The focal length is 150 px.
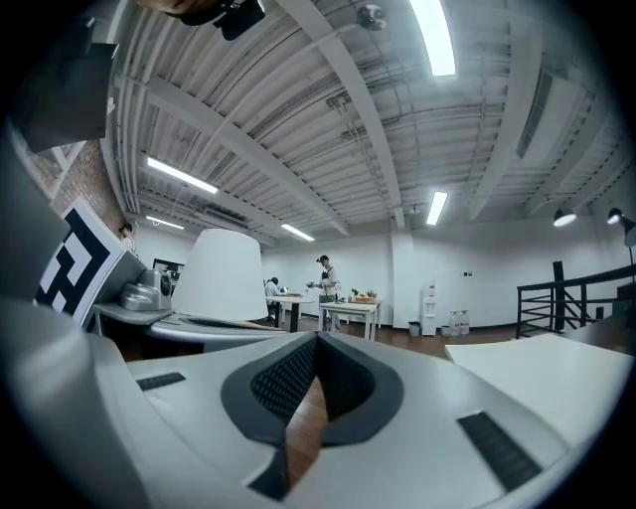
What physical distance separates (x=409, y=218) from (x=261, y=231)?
456.9cm

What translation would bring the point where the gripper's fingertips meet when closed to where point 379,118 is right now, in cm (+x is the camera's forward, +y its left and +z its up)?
(100.8, -61.8, 137.7)

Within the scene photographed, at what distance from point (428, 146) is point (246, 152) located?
2494mm

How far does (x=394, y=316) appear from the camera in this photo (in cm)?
310.8

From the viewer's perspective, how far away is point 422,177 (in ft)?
7.037

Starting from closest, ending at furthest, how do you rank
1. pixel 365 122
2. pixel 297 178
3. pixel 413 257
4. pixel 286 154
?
pixel 365 122
pixel 286 154
pixel 297 178
pixel 413 257

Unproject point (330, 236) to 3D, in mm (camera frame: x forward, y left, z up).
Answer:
(4647, -419, 538)

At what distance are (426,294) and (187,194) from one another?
5910mm

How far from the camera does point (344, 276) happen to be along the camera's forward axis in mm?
4154

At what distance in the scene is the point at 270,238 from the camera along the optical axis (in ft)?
18.310

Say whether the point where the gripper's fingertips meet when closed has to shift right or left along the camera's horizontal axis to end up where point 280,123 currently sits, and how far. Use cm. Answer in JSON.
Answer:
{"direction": "left", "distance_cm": 45.0}

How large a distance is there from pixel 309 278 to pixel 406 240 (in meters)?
3.013

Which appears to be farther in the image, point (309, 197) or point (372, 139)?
point (309, 197)

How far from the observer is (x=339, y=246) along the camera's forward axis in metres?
4.426

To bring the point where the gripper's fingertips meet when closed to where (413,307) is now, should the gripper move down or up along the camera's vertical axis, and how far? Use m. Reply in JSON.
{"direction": "down", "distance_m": 1.180}

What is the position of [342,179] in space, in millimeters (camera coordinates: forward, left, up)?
(2518, -456, 1331)

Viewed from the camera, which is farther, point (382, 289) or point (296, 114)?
point (382, 289)

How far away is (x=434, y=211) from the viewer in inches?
83.93

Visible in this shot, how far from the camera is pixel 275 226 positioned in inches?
162.66

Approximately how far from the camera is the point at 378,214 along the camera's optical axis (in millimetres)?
3602

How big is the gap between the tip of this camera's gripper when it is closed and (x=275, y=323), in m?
2.940

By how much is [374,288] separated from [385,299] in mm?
391

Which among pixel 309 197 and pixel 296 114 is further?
pixel 309 197

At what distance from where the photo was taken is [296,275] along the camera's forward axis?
4974 mm

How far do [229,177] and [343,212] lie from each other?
2690mm

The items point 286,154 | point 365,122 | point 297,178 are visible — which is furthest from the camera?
point 297,178

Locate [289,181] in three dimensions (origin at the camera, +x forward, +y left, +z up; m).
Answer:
(2.331, 0.455, 1.197)
